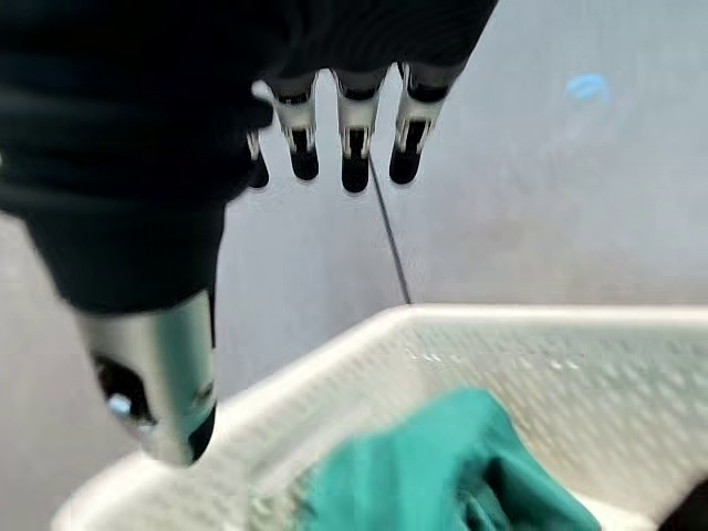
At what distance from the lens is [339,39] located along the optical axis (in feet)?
0.231

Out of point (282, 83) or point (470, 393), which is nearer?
point (282, 83)

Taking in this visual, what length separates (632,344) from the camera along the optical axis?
215mm

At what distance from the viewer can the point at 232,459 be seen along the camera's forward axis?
0.706 feet

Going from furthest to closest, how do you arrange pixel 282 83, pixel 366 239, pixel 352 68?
pixel 366 239 → pixel 282 83 → pixel 352 68

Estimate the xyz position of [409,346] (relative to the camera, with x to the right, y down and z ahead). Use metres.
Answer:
(0.068, 0.060, 0.325)

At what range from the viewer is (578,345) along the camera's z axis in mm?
236

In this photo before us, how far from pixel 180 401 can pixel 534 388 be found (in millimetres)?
270

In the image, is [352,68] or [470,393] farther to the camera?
[470,393]

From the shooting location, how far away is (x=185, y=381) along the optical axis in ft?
0.230

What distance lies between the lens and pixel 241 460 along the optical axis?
0.218m

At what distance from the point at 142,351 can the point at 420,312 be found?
0.278 m

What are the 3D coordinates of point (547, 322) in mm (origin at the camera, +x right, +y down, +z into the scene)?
(147, 28, 245)

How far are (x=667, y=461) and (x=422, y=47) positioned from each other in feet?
0.937

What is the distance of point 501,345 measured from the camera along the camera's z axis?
27.2cm

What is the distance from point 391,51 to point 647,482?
0.305 metres

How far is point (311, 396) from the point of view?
0.257 meters

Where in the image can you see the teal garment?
(454, 470)
